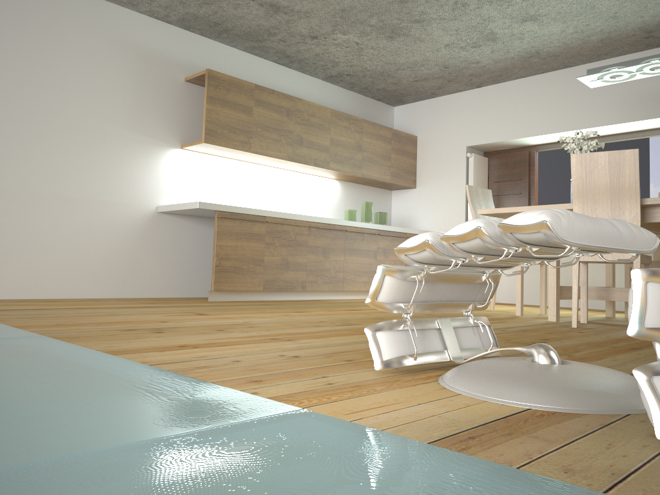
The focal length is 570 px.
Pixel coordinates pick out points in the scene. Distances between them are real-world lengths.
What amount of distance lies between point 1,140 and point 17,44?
28.7 inches

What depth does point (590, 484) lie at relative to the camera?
30.6 inches

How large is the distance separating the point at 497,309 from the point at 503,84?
275 cm

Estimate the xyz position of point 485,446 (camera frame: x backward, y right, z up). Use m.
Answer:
(-0.93, 0.25, -0.35)

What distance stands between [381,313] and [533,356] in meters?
2.51

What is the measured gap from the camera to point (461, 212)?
6.64m

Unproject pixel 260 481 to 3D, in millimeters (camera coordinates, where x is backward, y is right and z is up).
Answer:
(-746, -91, -328)

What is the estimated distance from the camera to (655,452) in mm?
933

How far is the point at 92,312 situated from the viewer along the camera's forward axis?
10.6 ft

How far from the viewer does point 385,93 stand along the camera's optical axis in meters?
6.92

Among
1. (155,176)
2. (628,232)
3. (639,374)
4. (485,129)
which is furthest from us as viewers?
(485,129)

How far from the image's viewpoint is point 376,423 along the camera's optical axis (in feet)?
3.47

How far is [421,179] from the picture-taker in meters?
7.07

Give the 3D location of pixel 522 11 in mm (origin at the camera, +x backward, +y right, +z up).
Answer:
(-4666, 1571, 1789)

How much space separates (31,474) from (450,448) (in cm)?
61

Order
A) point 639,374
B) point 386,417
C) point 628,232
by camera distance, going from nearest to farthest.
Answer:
point 639,374 < point 386,417 < point 628,232

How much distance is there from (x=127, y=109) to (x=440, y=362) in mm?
4015

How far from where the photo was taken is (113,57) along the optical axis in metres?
4.75

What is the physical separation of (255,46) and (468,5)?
209cm

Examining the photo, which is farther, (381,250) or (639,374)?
(381,250)

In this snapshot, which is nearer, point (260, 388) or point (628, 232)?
point (260, 388)

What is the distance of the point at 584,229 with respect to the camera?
128 centimetres

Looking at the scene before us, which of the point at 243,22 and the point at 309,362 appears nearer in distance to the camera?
the point at 309,362
